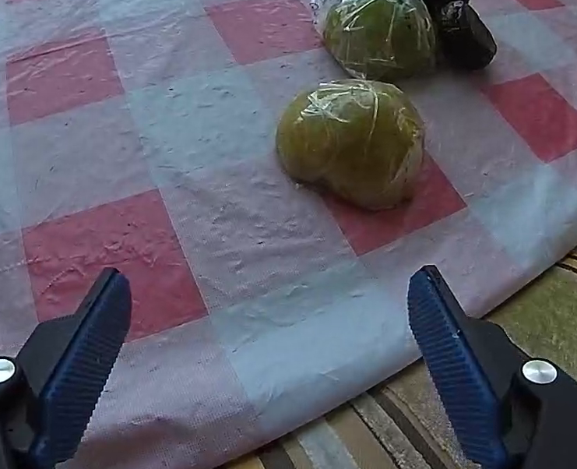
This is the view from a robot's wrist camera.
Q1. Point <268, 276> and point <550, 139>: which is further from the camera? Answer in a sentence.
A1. Between point <268, 276> and point <550, 139>, the more distant from the lens is point <550, 139>.

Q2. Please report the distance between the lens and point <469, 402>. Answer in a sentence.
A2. Point <469, 402> sits 79 mm from the camera.

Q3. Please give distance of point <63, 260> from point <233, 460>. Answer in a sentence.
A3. Between point <63, 260> and point <233, 460>, the distance is 90 mm.

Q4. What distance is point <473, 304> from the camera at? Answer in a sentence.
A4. Looking through the camera, point <473, 304> is about 166 mm away.

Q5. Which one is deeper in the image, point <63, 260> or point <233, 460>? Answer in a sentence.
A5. Of point <233, 460> and point <63, 260>, the one with the larger depth is point <63, 260>.

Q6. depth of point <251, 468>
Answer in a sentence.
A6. From the lens, point <251, 468> is about 131 mm away.

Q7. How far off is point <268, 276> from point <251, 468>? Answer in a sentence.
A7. From point <251, 468> to point <268, 276> it is 67 mm.

